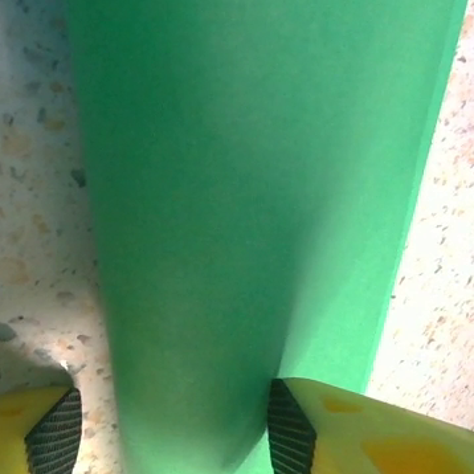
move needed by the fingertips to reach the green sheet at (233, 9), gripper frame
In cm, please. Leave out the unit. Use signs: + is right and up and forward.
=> 0.7, 6.7, -0.8
